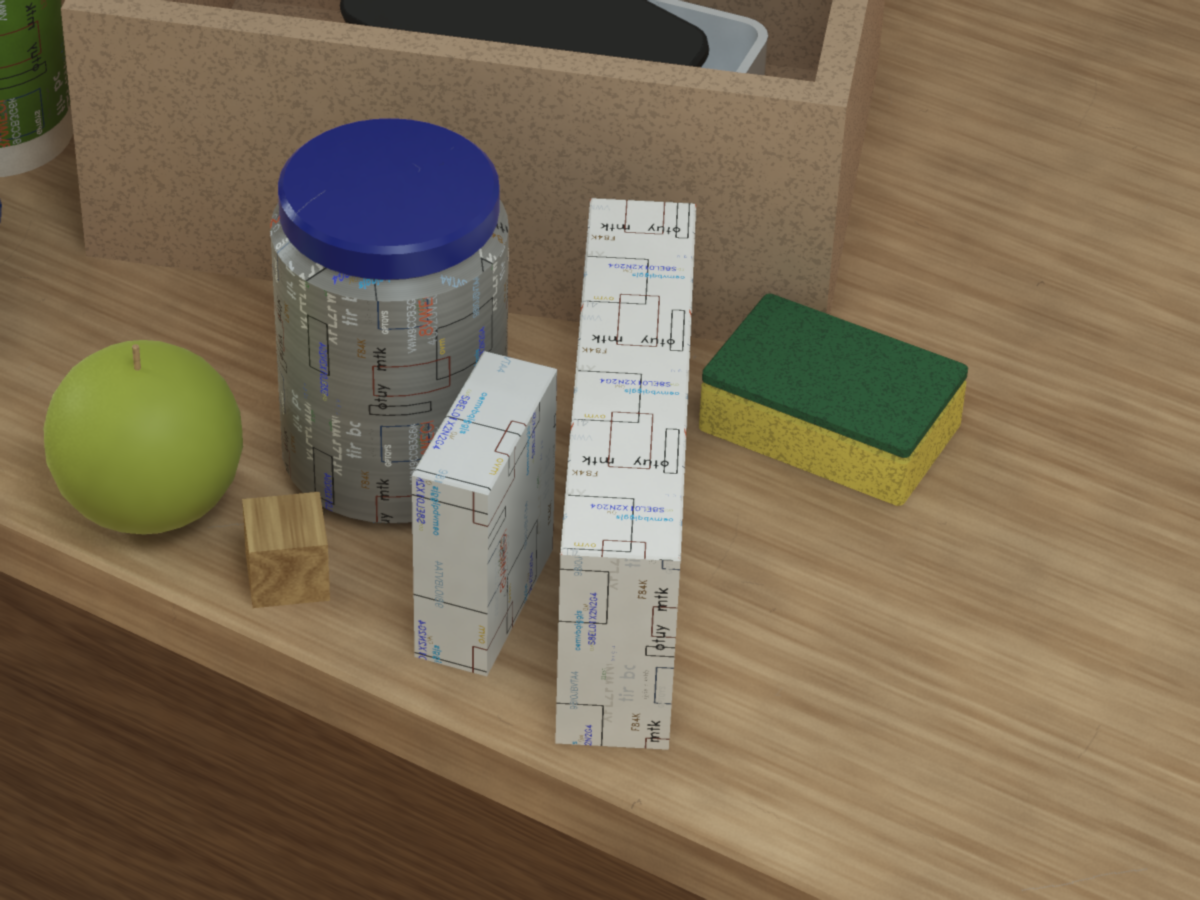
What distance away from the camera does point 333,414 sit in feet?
3.769

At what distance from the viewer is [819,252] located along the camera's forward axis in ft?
4.041

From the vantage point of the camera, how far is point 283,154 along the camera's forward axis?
124.6 cm

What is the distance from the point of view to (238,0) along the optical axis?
56.32 inches

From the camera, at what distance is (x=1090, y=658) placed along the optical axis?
1.145 meters

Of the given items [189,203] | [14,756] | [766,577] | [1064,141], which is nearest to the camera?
[766,577]

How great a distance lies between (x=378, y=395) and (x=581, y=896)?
2.495 feet

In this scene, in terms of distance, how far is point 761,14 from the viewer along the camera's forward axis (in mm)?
1389

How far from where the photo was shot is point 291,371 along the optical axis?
1154 mm

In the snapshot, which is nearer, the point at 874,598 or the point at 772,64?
the point at 874,598

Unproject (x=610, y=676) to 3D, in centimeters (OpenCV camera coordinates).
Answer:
(0.4, 7.6, 108.3)

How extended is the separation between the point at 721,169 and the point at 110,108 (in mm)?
239

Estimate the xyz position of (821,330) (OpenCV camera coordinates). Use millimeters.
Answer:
(85, -46, 1228)

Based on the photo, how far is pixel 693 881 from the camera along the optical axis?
1092 mm

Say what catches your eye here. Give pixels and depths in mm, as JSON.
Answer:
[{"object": "box", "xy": [626, 477], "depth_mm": 1073}]

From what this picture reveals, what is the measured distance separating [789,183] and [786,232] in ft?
0.077

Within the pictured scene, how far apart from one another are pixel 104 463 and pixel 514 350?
19.5cm

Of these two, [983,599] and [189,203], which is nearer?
[983,599]
